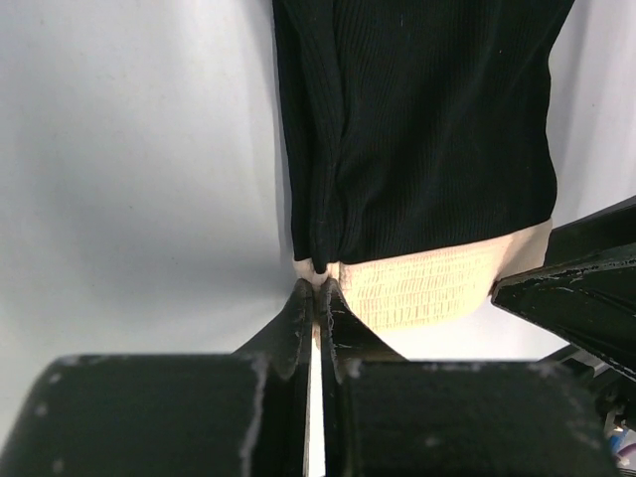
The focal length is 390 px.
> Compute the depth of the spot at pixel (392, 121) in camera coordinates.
approx. 13.4 cm
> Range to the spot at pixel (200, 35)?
approx. 10.4 cm
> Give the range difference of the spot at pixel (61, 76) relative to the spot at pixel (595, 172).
approx. -14.2 cm
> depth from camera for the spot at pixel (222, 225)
approx. 11.9 cm
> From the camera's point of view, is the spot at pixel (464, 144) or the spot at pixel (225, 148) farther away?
the spot at pixel (464, 144)
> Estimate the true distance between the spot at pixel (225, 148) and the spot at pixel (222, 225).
approx. 2.3 cm
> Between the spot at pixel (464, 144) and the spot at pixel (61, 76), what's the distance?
approx. 13.1 cm
